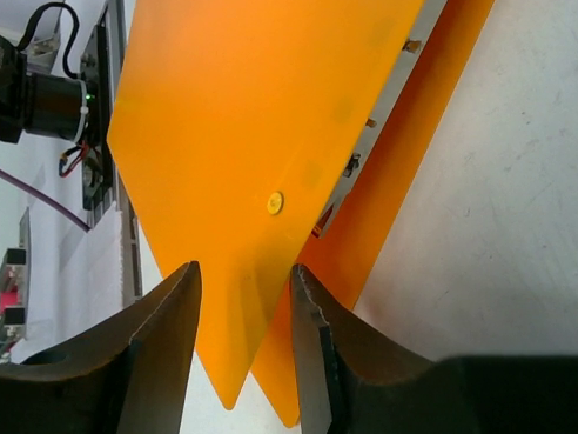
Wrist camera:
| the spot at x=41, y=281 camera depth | 68.6 cm. |
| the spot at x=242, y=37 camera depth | 19.8 cm. |
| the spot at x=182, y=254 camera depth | 22.0 cm. |
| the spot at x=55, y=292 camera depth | 59.3 cm. |
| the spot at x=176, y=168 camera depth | 23.9 cm. |
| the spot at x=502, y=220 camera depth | 12.6 cm. |
